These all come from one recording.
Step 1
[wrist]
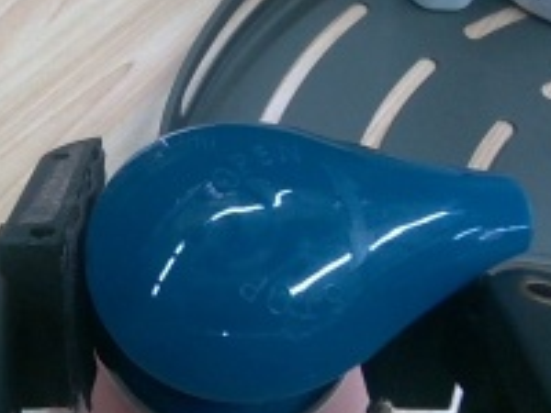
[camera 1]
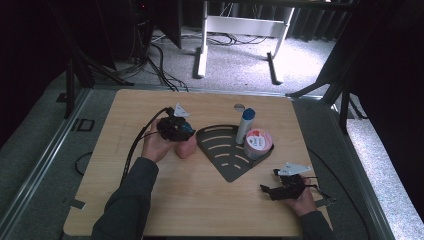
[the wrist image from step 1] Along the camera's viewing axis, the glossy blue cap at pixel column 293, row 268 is 7.6 cm out.
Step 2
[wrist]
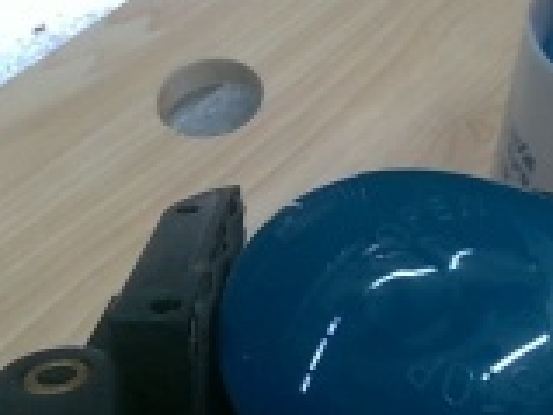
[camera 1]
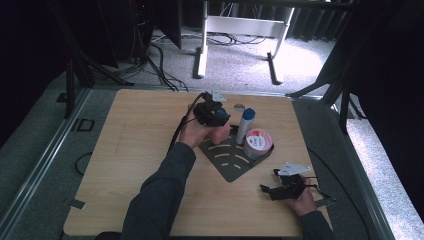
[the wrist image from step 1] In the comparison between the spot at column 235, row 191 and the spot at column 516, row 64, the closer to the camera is the spot at column 235, row 191.
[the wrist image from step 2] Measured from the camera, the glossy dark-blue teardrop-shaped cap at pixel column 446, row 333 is 7.2 cm away.
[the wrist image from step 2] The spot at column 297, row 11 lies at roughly 38.4 cm from the camera.
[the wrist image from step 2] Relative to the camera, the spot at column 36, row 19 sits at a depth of 133.3 cm.
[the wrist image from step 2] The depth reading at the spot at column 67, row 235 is 31.9 cm.
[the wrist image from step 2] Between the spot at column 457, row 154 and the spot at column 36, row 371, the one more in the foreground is the spot at column 36, row 371.
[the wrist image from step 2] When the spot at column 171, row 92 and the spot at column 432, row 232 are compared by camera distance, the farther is the spot at column 171, row 92.
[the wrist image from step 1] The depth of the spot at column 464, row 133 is 25.5 cm.
